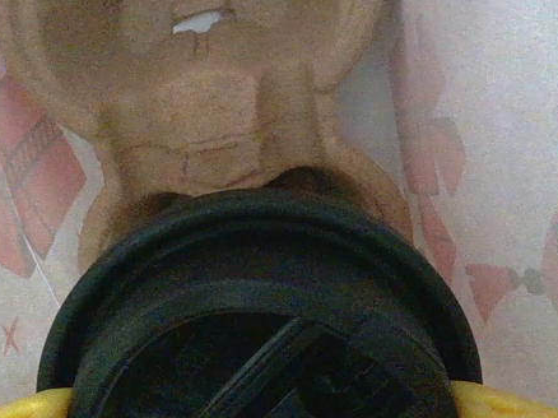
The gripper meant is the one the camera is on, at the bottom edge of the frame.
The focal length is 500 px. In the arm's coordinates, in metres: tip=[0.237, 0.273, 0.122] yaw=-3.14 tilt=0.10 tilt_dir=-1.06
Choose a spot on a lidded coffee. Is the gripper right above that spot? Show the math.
Lidded coffee: at (251, 339)
Spot straight below the gripper: (258, 413)
Error right in the picture: about -0.001 m
Error up in the picture: about 0.021 m
Picture right, in the arm's axes = (cos(yaw), sin(yaw)) = (cos(-3.14), sin(-3.14)) = (-1.000, -0.002)
Picture up, in the arm's axes = (-sin(yaw), cos(yaw)) = (0.002, -1.000)
Move = error right * picture right + error up * picture up = -0.001 * (-1.000, -0.002) + 0.021 * (0.002, -1.000) = (0.001, -0.021) m
New position = tip + move = (0.237, 0.273) + (0.001, -0.021) = (0.238, 0.252) m
Distance to move = sqrt(0.001^2 + (-0.021)^2) = 0.021 m
Lined up (within 0.02 m)? 0.021 >= 0.02, so no
